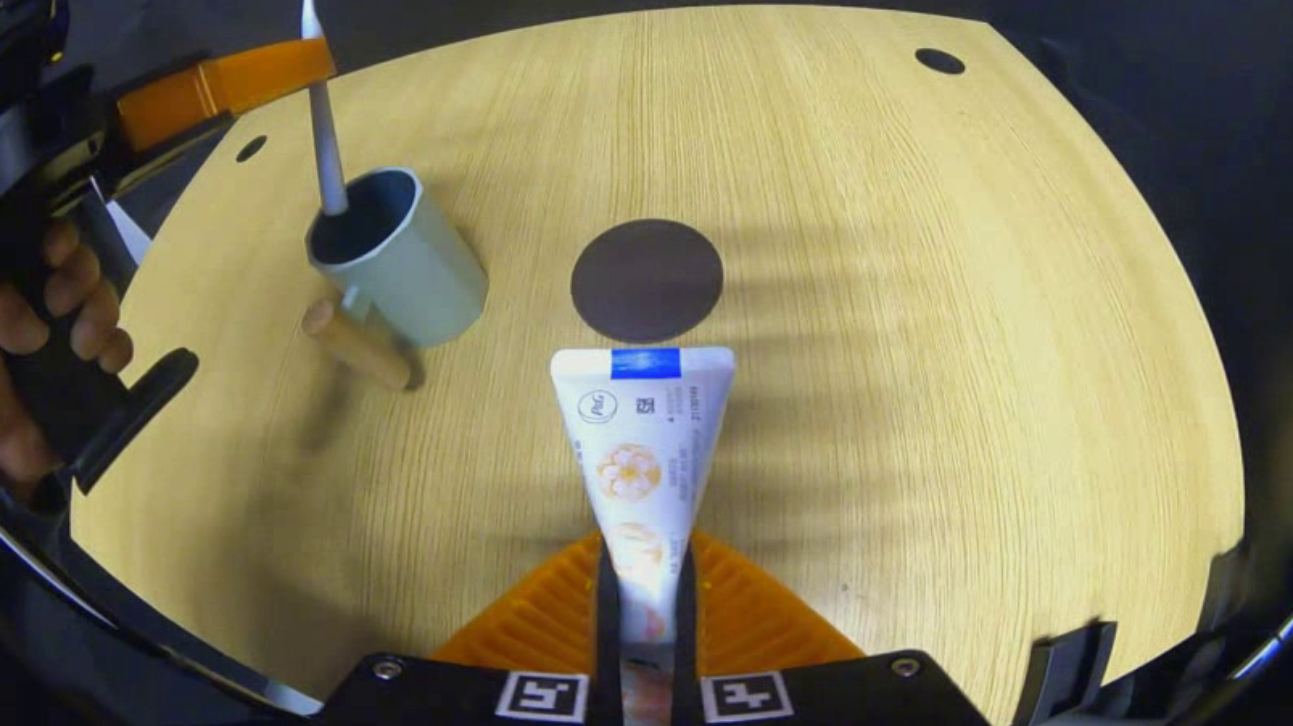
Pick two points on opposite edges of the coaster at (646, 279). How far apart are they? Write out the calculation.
Real size ≈ 8.5 cm
Edge pixels: (570, 281), (723, 281)
Size in pixels = 723 − 570 = 153 px
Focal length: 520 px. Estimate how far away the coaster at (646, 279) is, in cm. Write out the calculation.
Distance from the camera = focal length × real size / size in pixels = 520 × 8.5 / 153 = 28.9 cm
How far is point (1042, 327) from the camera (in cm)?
22.9
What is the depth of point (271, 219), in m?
0.39
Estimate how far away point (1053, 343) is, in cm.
22.2
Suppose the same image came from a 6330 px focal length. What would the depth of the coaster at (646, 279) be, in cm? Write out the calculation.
Distance from the camera = focal length × real size / size in pixels = 6330 × 8.5 / 153 = 351.7 cm
